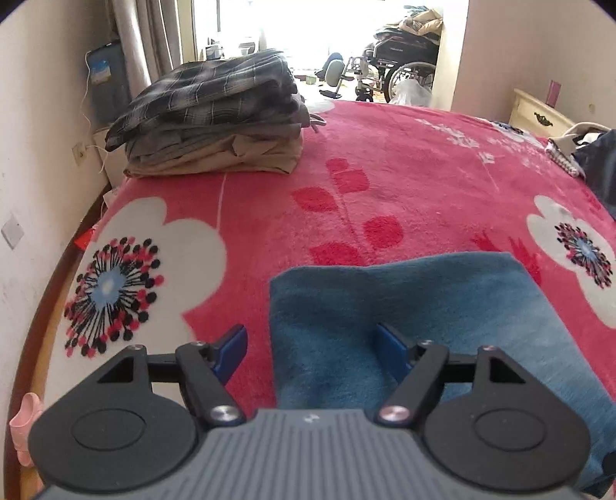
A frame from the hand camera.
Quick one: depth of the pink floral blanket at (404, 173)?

35 cm

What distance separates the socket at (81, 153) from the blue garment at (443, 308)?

136 cm

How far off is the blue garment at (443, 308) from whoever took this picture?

17 cm

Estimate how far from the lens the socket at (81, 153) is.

87 cm

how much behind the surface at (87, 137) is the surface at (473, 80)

29 cm

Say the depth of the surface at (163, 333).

19 cm

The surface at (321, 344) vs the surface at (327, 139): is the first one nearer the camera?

yes

